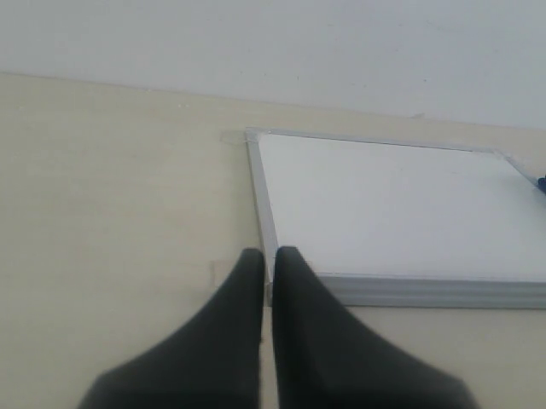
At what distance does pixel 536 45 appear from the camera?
2.188 ft

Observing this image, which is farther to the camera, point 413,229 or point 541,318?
point 413,229

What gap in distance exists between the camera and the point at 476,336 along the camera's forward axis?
33.4 cm

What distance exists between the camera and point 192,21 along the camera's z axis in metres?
0.608

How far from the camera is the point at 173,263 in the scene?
1.180 feet

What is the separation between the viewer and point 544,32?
65.3 cm

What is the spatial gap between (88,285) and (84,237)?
57 millimetres

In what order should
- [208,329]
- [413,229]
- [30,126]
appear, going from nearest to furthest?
[208,329] → [413,229] → [30,126]

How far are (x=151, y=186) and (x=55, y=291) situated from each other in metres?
0.151

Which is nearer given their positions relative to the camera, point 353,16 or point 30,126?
point 30,126

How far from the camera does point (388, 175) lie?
51.9 cm

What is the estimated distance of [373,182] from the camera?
0.495 metres

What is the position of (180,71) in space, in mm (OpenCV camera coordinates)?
(-141, -177, 652)

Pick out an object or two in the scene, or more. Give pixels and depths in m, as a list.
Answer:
- whiteboard [392, 204]: 0.461 m
- blue cloth [542, 182]: 0.538 m

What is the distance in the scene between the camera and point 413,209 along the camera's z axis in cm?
45.8

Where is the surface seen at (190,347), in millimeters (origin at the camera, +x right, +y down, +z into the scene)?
(-13, 25, 66)

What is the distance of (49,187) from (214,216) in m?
0.165

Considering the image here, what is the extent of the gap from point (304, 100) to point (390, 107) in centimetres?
15.1
